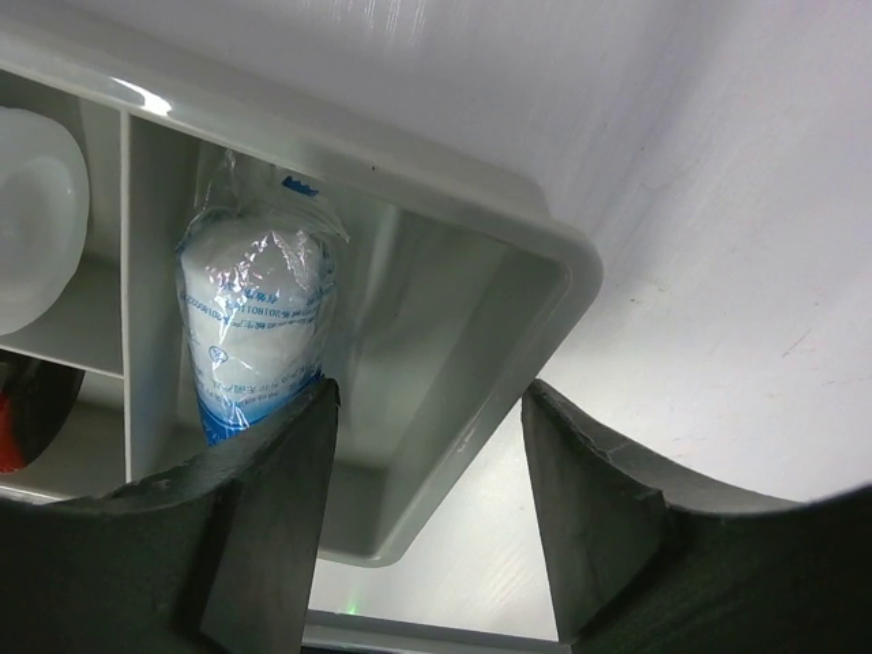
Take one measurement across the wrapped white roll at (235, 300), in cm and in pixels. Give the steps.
Physical span ≈ 3.4 cm
Edges: (177, 289), (329, 320)
Span in the image = √((329 − 177)² + (320 − 289)²) = 155 px
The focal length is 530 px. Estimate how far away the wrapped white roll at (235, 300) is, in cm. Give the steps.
Depth = focal length × physical span / span in the image = 530 × 3.4 / 155 = 11.6 cm
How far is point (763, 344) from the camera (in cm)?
15.6
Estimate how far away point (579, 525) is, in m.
0.093
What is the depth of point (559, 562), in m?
0.108
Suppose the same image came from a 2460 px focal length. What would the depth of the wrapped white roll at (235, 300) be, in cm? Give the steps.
Depth = focal length × physical span / span in the image = 2460 × 3.4 / 155 = 54.0 cm
